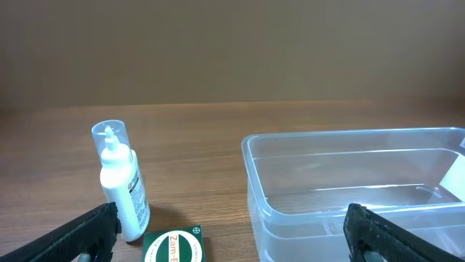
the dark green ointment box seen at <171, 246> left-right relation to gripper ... Left.
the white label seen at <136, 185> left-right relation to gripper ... Left.
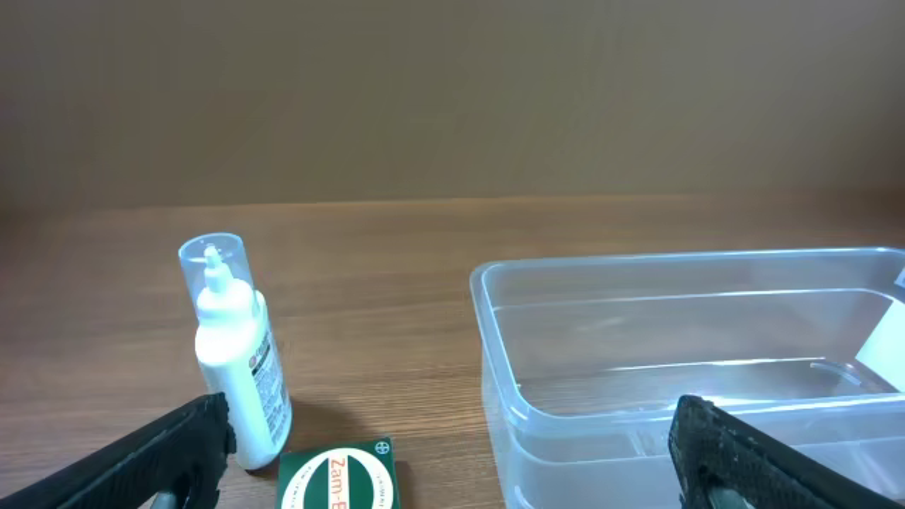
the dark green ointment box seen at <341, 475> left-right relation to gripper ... Left.
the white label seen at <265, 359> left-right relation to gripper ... Left.
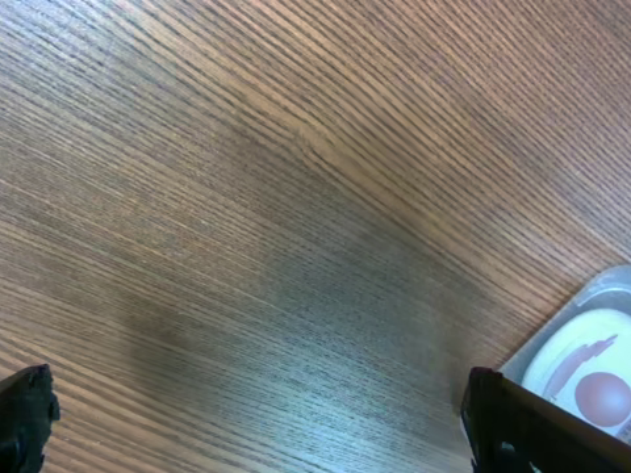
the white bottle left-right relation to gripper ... Right.
